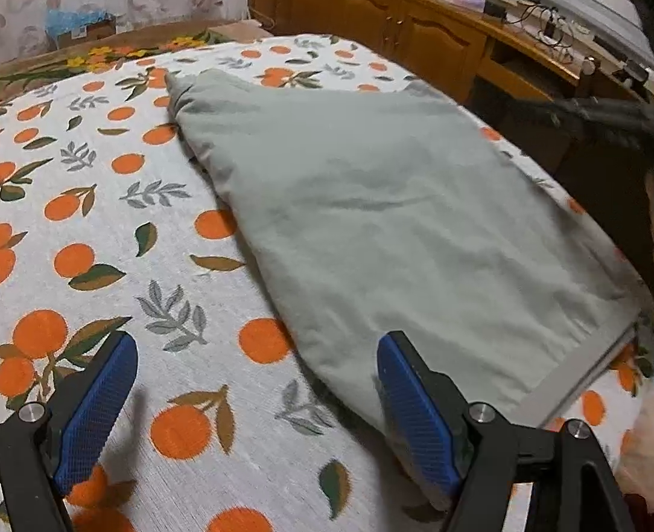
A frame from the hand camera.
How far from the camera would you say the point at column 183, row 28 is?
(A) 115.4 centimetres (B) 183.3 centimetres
(A) 115.4 centimetres
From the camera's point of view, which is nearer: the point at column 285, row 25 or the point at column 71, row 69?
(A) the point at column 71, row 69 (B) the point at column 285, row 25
(A) the point at column 71, row 69
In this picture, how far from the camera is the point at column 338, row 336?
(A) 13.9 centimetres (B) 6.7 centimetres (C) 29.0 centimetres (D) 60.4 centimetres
(A) 13.9 centimetres
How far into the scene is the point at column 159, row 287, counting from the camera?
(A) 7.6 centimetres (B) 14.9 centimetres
(B) 14.9 centimetres
